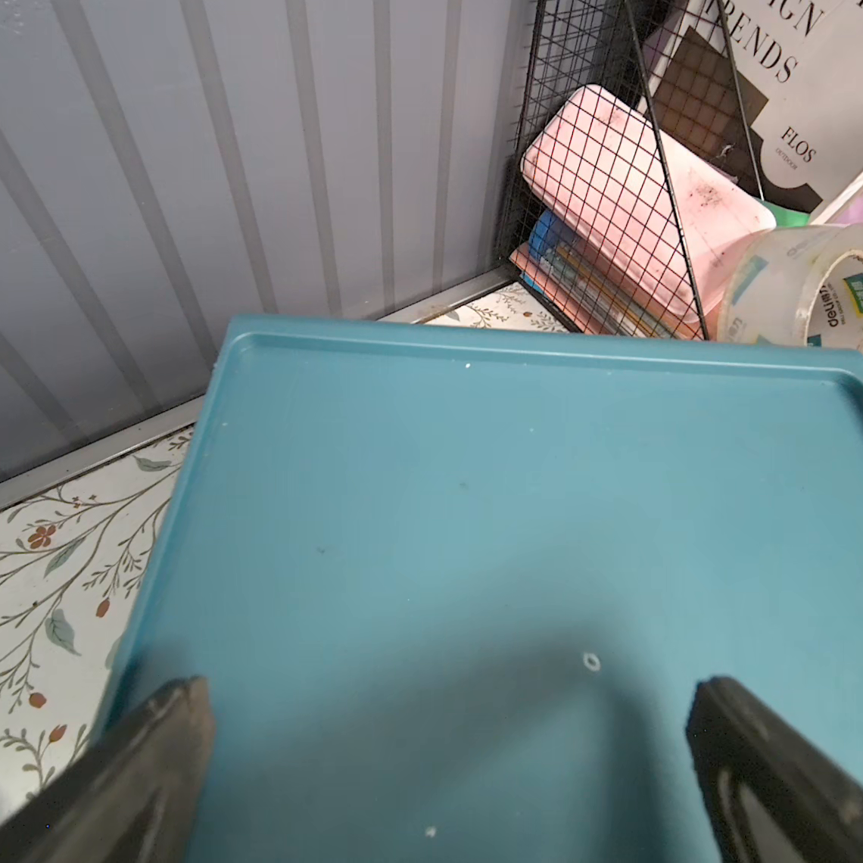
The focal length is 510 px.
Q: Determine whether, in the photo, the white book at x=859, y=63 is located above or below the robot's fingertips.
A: above
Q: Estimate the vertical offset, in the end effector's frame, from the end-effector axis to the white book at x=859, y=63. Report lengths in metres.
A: up by 0.125 meters
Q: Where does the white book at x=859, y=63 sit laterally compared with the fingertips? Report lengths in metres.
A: right by 0.239 meters
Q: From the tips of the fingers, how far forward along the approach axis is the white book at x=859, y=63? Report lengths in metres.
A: roughly 0.282 meters
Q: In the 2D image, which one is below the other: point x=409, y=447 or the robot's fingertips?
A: the robot's fingertips
